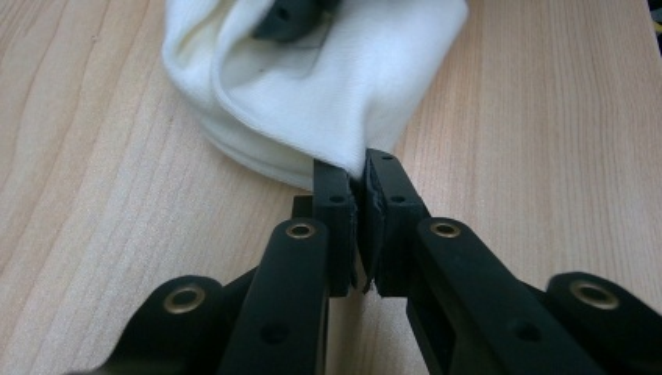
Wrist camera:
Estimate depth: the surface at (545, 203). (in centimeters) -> approx. 11.9 cm
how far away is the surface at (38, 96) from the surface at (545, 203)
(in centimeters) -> approx. 18.3 cm
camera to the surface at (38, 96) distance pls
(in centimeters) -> approx. 11.9 cm
